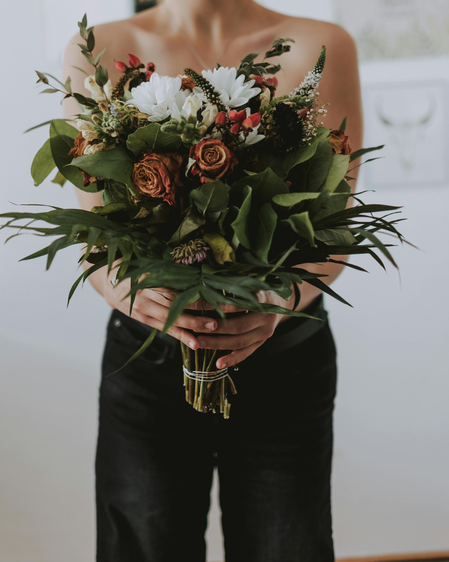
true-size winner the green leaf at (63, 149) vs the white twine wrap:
green leaf
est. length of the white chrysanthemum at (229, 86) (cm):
7.5
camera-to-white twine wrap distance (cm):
86.0
